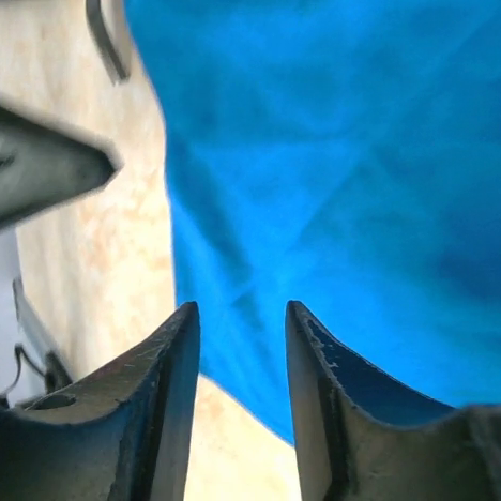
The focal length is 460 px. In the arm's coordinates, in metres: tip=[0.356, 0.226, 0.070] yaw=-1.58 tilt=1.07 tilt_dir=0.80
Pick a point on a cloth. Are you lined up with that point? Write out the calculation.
Cloth: at (439, 141)
Going straight down, the gripper lands at: (356, 281)
Gap right in the image ≈ 0.033 m
Gap up in the image ≈ 0.053 m
Image right, in the arm's axes = (cos(yaw), sin(yaw)) = (cos(-1.58), sin(-1.58)) = (-0.009, -1.000)
Image up, in the arm's axes = (-sin(yaw), cos(yaw)) = (1.000, -0.009)
Move = gap right × image right + gap up × image up = 0.033 × (-0.009, -1.000) + 0.053 × (1.000, -0.009) = (0.053, -0.033) m
Target = tip + move = (0.356, 0.226) + (0.053, -0.033) = (0.409, 0.193) m
Length of the move = √(0.053² + (-0.033)²) = 0.062 m
Lined up (within 0.02 m)? 0.062 ≥ 0.02, so no
